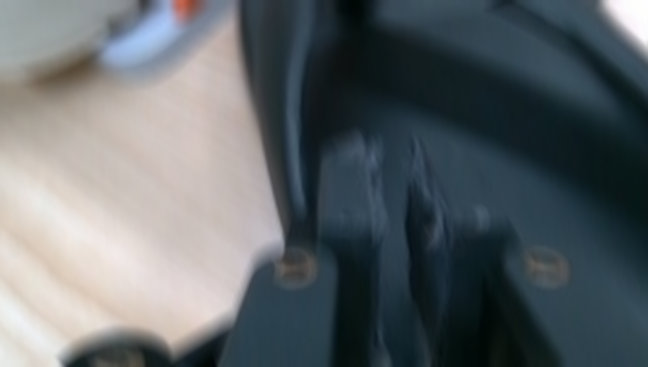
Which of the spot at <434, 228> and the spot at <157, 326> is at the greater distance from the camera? the spot at <157, 326>
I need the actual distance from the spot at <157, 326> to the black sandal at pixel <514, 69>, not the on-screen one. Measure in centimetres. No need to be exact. 14 centimetres
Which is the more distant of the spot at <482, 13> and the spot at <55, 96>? the spot at <55, 96>
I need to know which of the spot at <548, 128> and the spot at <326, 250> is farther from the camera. the spot at <548, 128>
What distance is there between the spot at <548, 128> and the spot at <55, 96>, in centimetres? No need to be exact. 19 centimetres
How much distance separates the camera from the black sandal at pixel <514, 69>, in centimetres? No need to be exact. 18 centimetres
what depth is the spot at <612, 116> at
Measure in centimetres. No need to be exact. 16 centimetres
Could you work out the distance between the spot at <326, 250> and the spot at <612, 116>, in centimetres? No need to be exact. 13 centimetres
